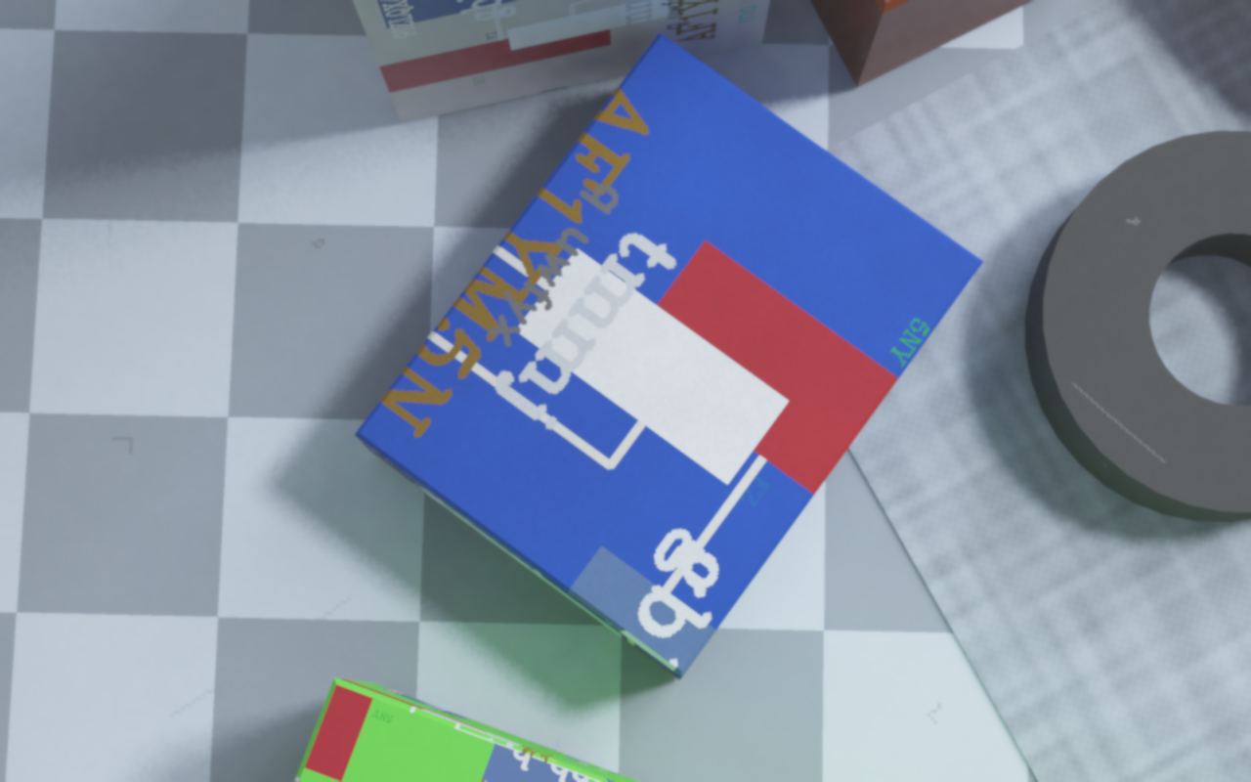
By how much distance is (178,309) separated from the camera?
41.2 cm

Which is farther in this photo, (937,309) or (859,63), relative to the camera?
(859,63)

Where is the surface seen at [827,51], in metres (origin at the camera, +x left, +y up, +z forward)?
(-0.039, 0.066, 0.419)

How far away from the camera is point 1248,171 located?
1.296 ft

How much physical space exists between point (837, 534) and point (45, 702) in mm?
152

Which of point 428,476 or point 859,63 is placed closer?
point 428,476

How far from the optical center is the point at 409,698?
1.265ft

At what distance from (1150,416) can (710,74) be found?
101 mm

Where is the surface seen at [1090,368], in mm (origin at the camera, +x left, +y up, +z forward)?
(-84, 4, 390)

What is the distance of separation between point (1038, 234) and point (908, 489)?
56 millimetres

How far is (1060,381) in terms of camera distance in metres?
0.389

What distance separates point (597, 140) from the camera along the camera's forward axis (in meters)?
0.386

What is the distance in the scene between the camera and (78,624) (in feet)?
1.323

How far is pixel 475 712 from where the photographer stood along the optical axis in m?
0.400

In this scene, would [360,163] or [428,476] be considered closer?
[428,476]

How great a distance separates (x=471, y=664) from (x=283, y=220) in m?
0.093

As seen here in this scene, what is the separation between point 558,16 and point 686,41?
0.126 ft

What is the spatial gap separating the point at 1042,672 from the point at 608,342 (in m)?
0.103

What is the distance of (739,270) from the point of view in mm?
382

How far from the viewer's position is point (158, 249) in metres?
0.414

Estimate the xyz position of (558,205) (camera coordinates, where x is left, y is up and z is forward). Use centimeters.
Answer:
(1.2, 3.3, 38.4)
